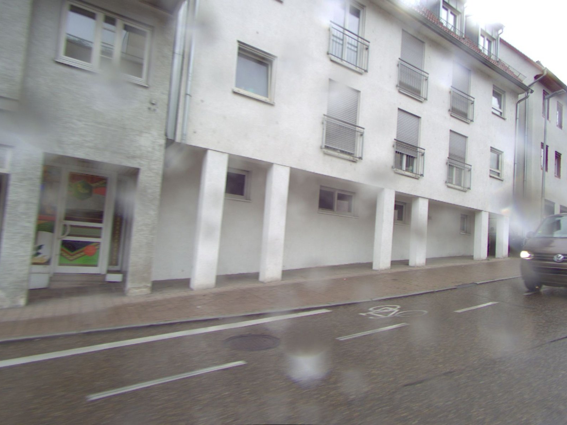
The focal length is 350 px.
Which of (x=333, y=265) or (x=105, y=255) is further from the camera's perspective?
(x=333, y=265)

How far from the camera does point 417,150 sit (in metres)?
12.8

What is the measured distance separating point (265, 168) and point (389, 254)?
6585mm

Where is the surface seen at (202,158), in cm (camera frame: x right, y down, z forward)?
(-195, -125, 844)

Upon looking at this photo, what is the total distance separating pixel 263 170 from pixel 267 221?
230 cm

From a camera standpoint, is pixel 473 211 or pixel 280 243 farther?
pixel 473 211

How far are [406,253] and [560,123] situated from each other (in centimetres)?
1527

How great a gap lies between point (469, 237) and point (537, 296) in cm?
1006

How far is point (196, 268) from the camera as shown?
8.16 metres

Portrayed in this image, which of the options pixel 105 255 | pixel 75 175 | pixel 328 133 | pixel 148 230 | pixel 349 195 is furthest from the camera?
pixel 349 195

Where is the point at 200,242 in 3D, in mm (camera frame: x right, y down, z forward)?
(-1973, 678, 8228)

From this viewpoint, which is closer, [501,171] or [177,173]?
[177,173]

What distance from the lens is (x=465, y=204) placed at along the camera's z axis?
14.9 m

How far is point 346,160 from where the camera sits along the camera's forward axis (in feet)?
35.5

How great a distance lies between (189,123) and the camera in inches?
321

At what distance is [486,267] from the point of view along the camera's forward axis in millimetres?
12237

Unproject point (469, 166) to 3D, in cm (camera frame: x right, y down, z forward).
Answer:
(785, -186, 1473)

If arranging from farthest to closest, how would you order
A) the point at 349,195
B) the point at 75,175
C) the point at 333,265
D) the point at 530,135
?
the point at 530,135 → the point at 349,195 → the point at 333,265 → the point at 75,175

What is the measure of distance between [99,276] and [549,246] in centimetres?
1104

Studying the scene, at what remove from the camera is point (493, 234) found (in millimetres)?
16341

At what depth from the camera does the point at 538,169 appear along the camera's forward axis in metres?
18.2

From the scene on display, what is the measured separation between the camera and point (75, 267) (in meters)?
8.58

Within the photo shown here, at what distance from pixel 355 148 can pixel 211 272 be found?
5876mm
